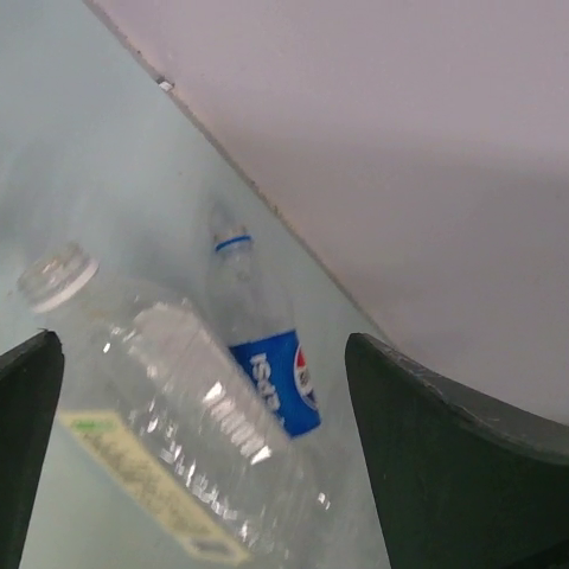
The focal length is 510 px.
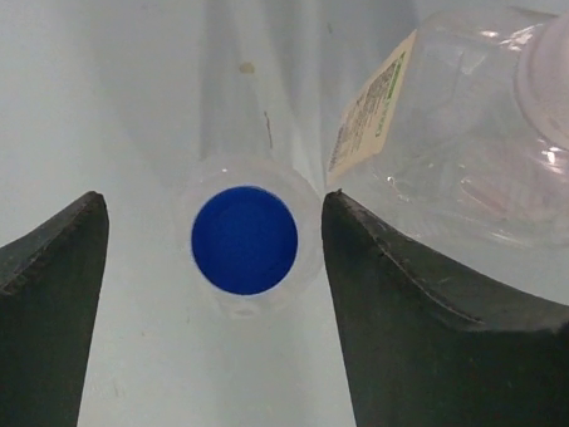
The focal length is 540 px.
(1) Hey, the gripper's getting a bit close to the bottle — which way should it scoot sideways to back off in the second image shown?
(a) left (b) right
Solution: a
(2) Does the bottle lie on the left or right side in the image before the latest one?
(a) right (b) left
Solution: b
